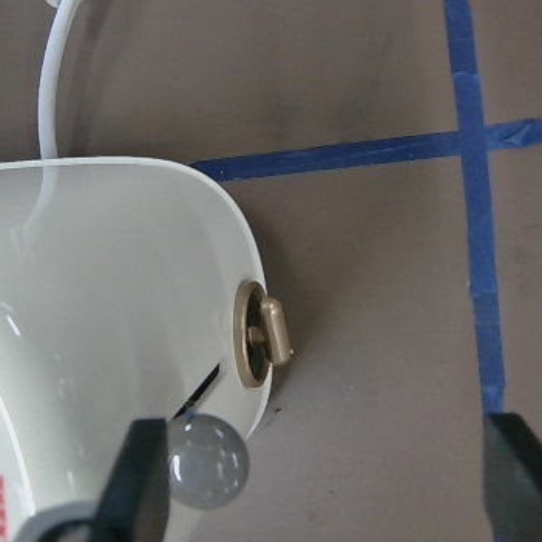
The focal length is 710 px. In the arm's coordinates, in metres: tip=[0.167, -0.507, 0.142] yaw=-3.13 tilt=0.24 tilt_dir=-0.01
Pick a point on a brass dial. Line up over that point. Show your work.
Brass dial: at (267, 335)
Going straight down, the gripper lands at: (381, 298)
Error right in the picture ≈ -0.040 m
Error up in the picture ≈ -0.007 m
Picture right, in the arm's axes = (cos(yaw), sin(yaw)) = (cos(-3.13), sin(-3.13)) = (-1.000, -0.012)
Picture up, in the arm's axes = (-sin(yaw), cos(yaw)) = (0.012, -1.000)
Move = error right * picture right + error up * picture up = -0.040 * (-1.000, -0.012) + (-0.007) * (0.012, -1.000) = (0.040, 0.007) m
New position = tip + move = (0.167, -0.507) + (0.040, 0.007) = (0.207, -0.500) m
Length of the move = sqrt(0.040^2 + 0.007^2) = 0.041 m
Lined up before the move (within 0.02 m)? 0.041 >= 0.02, so no
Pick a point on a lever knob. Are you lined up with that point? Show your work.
Lever knob: at (206, 464)
Going straight down, the gripper lands at: (381, 298)
Error right in the picture ≈ -0.030 m
Error up in the picture ≈ -0.008 m
Picture right, in the arm's axes = (cos(yaw), sin(yaw)) = (cos(-3.13), sin(-3.13)) = (-1.000, -0.012)
Picture up, in the arm's axes = (-sin(yaw), cos(yaw)) = (0.012, -1.000)
Move = error right * picture right + error up * picture up = -0.030 * (-1.000, -0.012) + (-0.008) * (0.012, -1.000) = (0.030, 0.008) m
New position = tip + move = (0.167, -0.507) + (0.030, 0.008) = (0.197, -0.499) m
Length of the move = sqrt(0.030^2 + 0.008^2) = 0.031 m
Lined up (within 0.02 m)? 0.031 >= 0.02, so no
